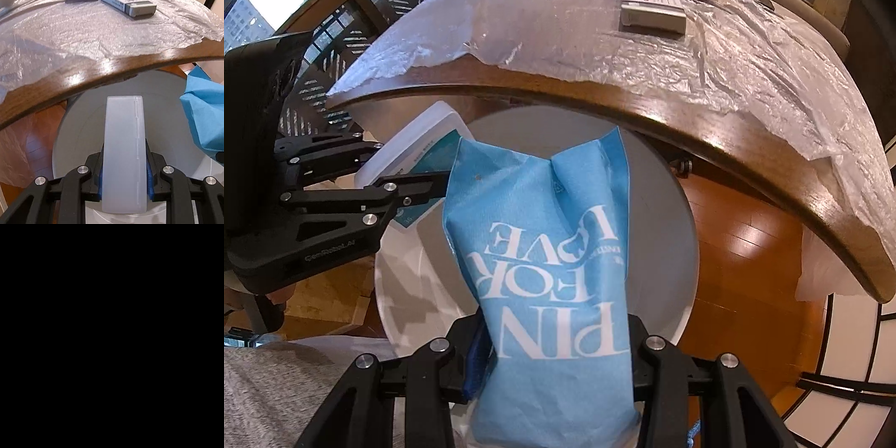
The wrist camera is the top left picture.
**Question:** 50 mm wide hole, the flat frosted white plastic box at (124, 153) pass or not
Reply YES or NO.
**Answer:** YES.

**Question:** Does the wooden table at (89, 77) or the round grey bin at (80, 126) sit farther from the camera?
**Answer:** Looks like the round grey bin.

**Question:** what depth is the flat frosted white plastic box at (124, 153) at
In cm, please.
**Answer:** Somewhere near 7.9 cm.

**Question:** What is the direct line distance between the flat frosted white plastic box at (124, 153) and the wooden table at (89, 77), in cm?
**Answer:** ~6.9 cm

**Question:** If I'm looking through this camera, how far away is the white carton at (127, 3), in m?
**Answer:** Depth: 0.160 m.

